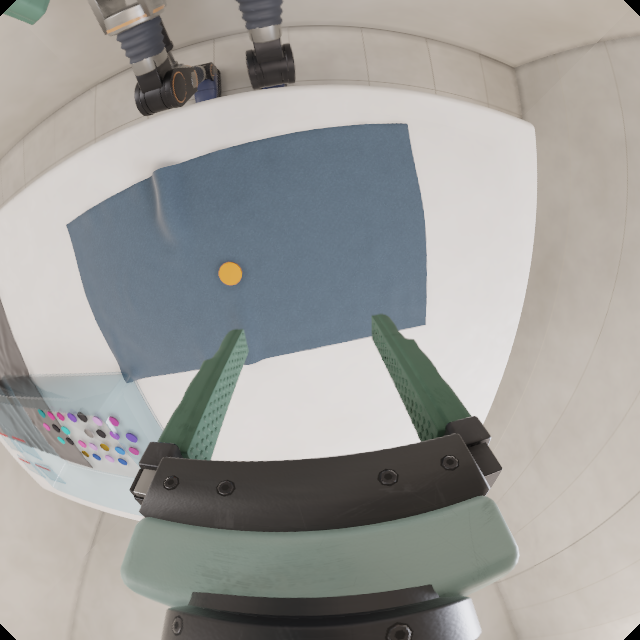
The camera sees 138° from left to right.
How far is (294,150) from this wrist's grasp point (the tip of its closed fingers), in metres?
0.214

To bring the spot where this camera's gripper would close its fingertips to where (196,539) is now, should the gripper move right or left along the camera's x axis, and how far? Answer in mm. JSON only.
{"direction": "left", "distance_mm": 17}

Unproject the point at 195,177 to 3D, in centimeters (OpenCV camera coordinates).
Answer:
(-14.3, -16.3, 25.1)

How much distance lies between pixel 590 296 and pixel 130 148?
145.6cm

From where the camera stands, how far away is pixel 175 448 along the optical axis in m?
0.070

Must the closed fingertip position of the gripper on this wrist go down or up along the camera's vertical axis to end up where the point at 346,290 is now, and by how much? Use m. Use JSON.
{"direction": "up", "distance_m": 0.046}

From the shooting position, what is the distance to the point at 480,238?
0.316 metres

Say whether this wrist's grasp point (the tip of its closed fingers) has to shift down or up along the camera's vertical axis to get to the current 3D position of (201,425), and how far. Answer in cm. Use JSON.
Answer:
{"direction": "down", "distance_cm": 3.1}

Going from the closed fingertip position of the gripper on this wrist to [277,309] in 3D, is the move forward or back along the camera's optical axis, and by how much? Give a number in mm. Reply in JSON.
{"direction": "forward", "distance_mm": 167}

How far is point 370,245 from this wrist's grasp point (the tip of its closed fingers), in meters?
0.185

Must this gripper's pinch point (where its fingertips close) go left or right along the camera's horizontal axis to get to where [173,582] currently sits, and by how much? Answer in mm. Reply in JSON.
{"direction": "left", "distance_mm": 20}

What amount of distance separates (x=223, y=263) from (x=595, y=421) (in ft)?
4.775

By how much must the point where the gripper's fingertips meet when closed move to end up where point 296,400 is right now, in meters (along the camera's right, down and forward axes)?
(-0.030, 0.119, 0.239)

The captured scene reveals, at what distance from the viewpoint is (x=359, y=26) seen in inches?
23.52

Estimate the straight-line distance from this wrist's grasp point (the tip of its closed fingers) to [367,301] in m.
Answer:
0.190

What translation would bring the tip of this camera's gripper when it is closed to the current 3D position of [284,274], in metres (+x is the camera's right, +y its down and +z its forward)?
(-0.035, -0.064, 0.148)

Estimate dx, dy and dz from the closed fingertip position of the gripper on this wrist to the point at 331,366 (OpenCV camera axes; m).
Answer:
(0.024, 0.059, 0.215)

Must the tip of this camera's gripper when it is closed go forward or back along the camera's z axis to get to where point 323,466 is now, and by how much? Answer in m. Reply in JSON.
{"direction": "back", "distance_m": 0.112}

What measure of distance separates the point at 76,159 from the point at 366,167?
1.291ft

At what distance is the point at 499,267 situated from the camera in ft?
1.110
